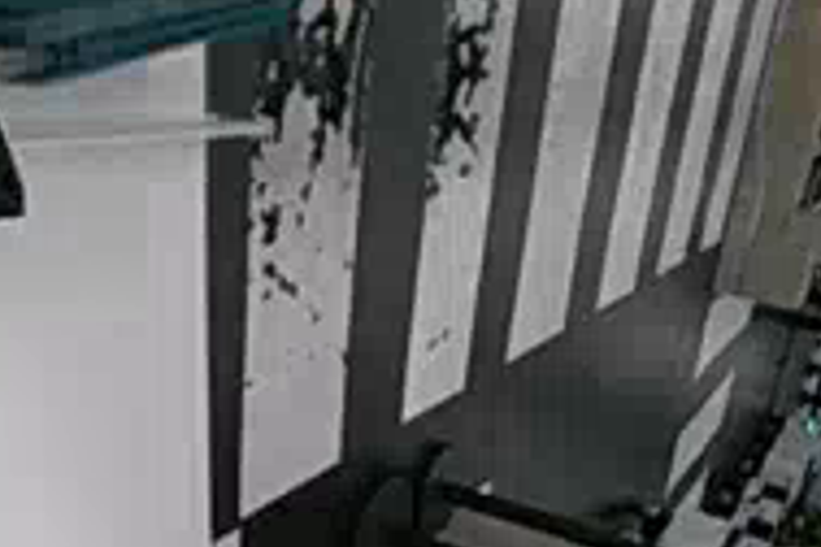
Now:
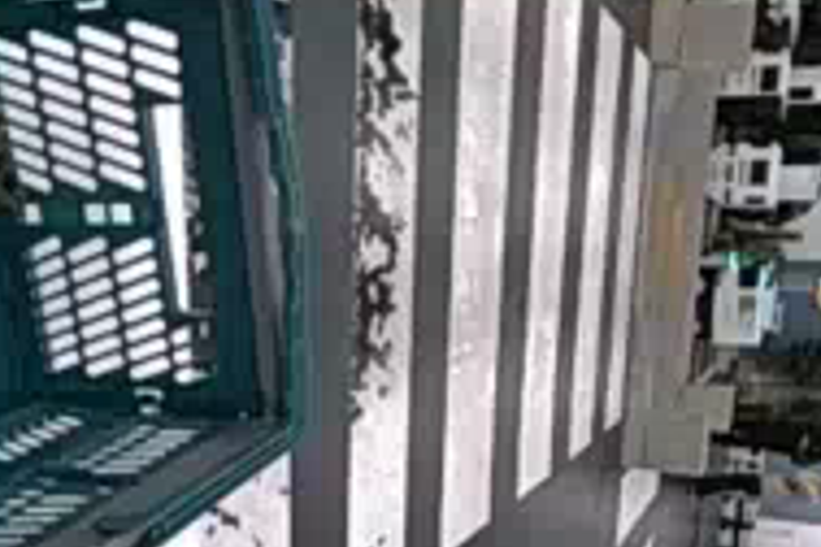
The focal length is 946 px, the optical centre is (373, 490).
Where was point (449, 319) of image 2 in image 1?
[546, 101]
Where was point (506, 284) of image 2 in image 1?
[615, 65]
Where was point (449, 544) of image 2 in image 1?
[517, 349]
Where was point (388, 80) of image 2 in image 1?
out of view
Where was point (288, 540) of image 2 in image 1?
[348, 318]
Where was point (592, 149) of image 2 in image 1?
out of view
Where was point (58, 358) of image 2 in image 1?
out of view
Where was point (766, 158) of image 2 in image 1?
out of view
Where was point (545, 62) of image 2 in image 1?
out of view
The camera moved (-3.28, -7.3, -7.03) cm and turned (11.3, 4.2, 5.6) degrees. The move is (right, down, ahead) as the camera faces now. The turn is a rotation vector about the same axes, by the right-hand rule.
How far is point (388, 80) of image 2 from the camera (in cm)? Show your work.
Same point in image 1: out of view, so can't triangulate
Estimated depth ~ 249.1 cm
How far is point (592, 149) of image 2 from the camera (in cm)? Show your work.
Same point in image 1: out of view, so can't triangulate
Estimated depth ~ 459.5 cm
